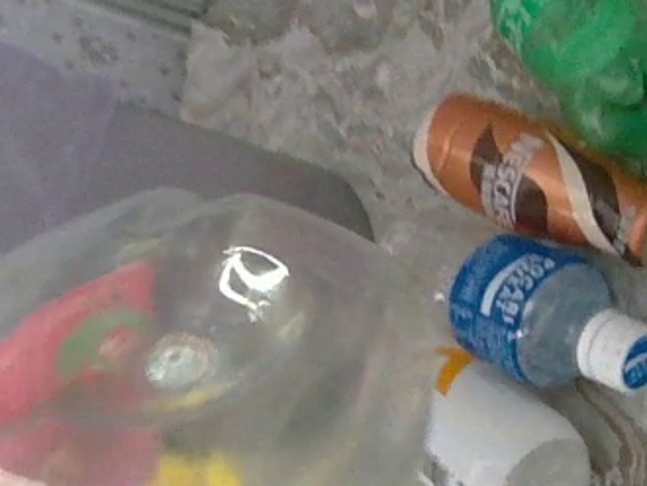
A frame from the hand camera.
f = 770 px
| pixel (536, 253) camera range | 355 mm |
| camera-to-pixel (430, 89) distance | 512 mm |
| pixel (491, 181) compared to pixel (153, 132), nearer | Pixel (491, 181) |
| nearer of pixel (540, 98) and pixel (197, 57) | Pixel (540, 98) |
| pixel (4, 132) distance from pixel (430, 89) | 272 mm |
| pixel (4, 132) camera distance | 382 mm |
| pixel (491, 181) to pixel (536, 253) dist | 43 mm |
